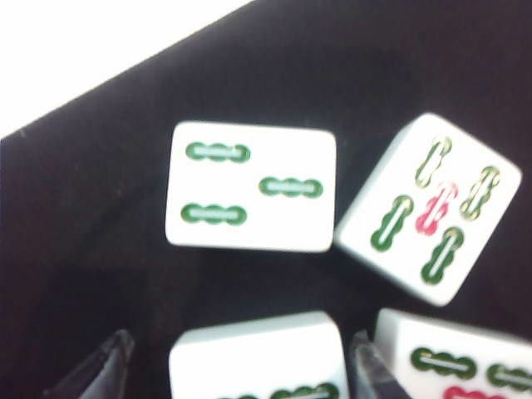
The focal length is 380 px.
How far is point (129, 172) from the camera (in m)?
0.121
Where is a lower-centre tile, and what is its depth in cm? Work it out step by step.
Pixel: (258, 357)
Opposite edges: (169, 355), (343, 355)
Apparent size = 343 - 169 = 174 px
Actual size ≈ 4.4 cm
Distance from the camera = focal length * actual size / apparent size = 380 * 4.4 / 174 = 9.6 cm
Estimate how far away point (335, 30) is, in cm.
13.0
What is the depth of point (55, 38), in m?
0.129
